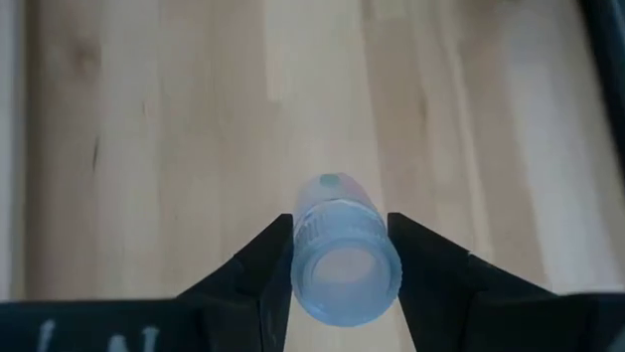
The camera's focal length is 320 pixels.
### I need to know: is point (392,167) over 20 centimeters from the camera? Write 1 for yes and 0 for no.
1

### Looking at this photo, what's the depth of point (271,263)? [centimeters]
7.0 centimeters

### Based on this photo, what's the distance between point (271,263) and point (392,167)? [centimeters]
23.8 centimeters

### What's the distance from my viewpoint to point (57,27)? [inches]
11.4 inches

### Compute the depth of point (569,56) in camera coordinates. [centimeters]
32.9 centimeters

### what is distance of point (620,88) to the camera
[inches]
12.2 inches

